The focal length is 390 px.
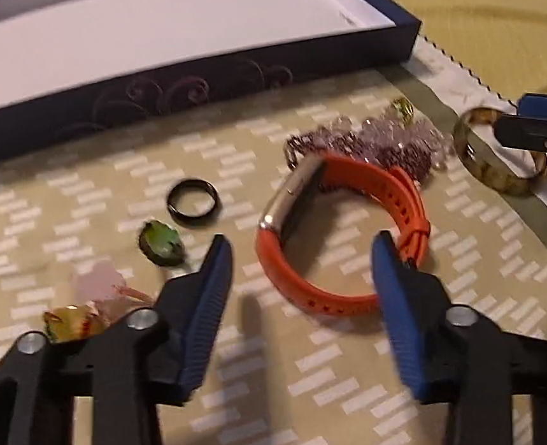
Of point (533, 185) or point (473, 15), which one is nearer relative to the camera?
point (533, 185)

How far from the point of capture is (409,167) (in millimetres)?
179

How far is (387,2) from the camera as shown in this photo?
235mm

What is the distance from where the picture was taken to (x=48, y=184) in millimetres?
159

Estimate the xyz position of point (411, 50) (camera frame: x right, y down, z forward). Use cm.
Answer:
(9.3, -11.3, 23.3)

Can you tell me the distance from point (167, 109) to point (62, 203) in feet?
0.238

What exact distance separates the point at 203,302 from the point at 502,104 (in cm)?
23.0

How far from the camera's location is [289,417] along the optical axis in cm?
11.8

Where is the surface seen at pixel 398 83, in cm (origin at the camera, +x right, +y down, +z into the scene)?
(7.8, -8.5, 22.3)

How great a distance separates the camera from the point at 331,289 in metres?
0.146

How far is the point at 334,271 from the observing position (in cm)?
15.0

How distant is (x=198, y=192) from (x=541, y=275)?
160 millimetres

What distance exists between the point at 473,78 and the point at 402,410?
0.223m

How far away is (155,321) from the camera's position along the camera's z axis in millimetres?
81

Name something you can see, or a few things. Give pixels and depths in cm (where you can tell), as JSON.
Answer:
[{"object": "patterned cloth", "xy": [298, 421], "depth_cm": 11.7}, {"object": "black ring", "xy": [193, 203]}, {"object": "orange watch band", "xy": [337, 236]}, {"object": "shallow navy box", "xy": [171, 90], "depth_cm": 18.0}, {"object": "green ring", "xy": [162, 243]}]

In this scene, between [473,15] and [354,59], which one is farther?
[473,15]

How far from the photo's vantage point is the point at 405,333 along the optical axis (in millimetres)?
83

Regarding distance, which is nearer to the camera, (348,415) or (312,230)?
(348,415)
